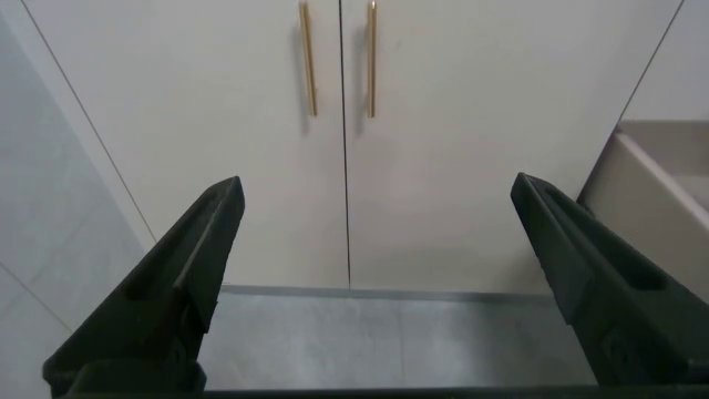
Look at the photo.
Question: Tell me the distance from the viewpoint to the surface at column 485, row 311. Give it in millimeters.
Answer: 921 mm

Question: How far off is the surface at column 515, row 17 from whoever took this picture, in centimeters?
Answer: 44 cm

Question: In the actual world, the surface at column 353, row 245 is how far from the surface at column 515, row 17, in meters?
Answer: 0.48 m

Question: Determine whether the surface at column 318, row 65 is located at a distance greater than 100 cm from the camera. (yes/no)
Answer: No

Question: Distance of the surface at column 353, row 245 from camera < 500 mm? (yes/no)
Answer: No

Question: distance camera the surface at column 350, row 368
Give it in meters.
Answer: 0.84 m

